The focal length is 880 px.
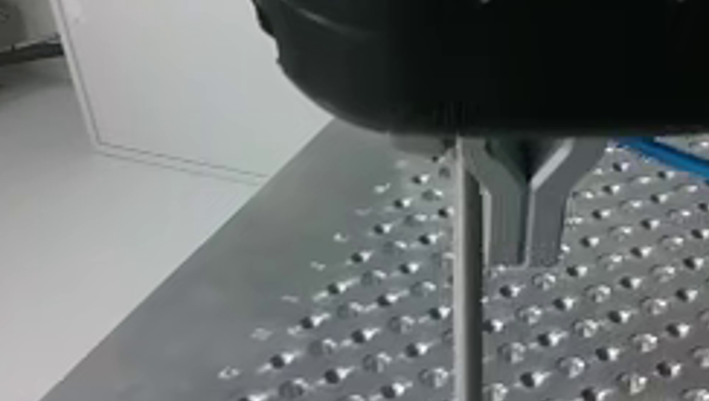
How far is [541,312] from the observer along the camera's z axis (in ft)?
1.008

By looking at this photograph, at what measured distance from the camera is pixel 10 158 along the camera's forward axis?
1.861m

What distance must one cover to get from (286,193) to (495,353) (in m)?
0.131

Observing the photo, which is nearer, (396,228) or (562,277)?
(562,277)

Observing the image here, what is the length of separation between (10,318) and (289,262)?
1.232 m

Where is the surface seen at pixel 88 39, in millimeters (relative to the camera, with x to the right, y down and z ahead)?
(-483, -296, 1687)

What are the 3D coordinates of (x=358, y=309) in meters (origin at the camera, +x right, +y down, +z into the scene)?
(0.002, 0.039, 0.317)

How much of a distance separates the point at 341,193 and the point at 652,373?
0.156 metres

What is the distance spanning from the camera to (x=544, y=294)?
31.4 cm

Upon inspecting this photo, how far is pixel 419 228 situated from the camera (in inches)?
14.00

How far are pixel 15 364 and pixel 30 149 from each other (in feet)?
2.103

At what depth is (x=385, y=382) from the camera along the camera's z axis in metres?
0.285

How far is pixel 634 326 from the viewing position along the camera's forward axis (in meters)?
0.296

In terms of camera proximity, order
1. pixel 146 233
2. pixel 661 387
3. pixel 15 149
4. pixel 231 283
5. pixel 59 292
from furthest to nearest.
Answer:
pixel 15 149
pixel 146 233
pixel 59 292
pixel 231 283
pixel 661 387

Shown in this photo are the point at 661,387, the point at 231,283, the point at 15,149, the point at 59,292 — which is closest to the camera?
the point at 661,387

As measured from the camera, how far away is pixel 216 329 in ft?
1.029

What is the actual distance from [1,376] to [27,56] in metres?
0.887

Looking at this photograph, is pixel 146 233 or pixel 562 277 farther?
pixel 146 233

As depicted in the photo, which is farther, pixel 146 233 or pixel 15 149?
pixel 15 149

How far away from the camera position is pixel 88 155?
72.69 inches

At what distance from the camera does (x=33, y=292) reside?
4.929 ft

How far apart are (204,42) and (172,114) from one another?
0.627 feet

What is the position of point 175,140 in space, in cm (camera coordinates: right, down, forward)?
(-33.8, -11.4, 173.4)
